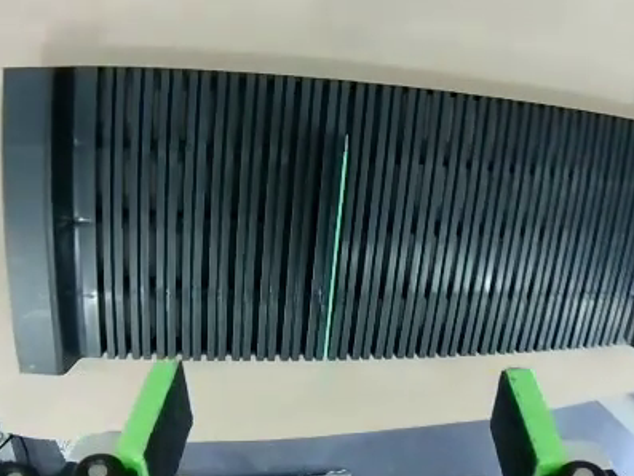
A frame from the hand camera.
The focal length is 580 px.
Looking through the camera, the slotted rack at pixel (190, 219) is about 13 in away.
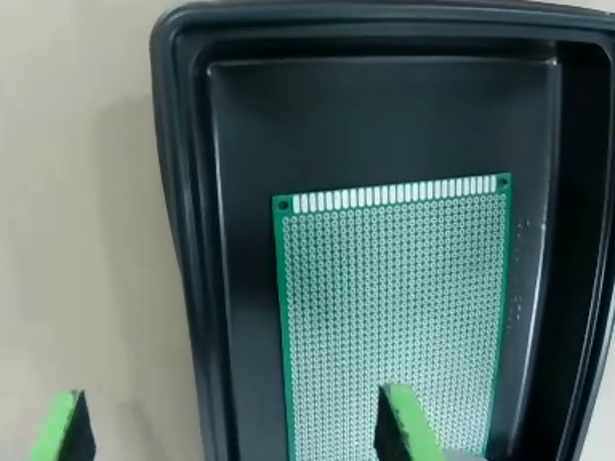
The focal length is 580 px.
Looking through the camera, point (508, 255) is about 8 in away.
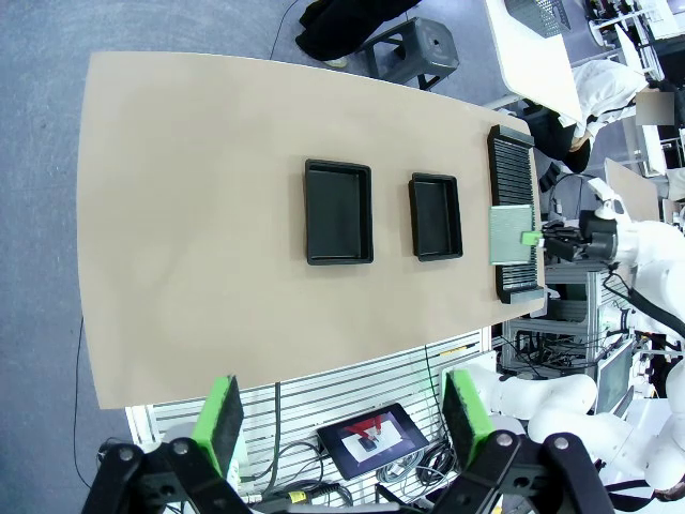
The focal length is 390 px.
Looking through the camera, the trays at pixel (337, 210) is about 29 in away.
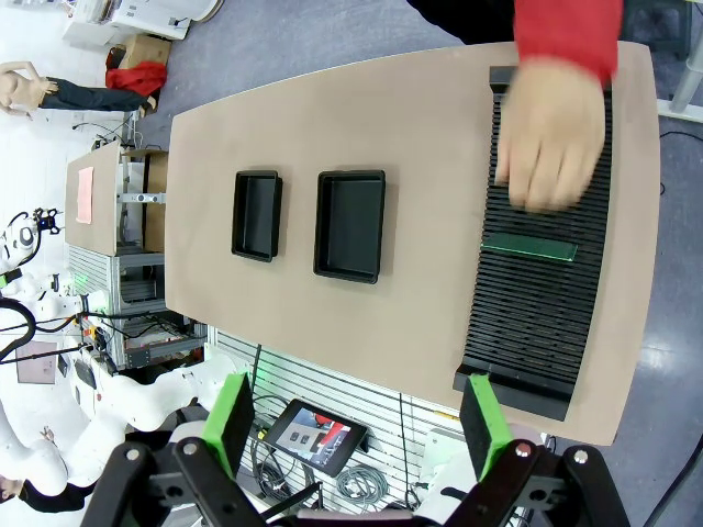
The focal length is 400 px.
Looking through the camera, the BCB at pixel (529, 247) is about 20 in away.
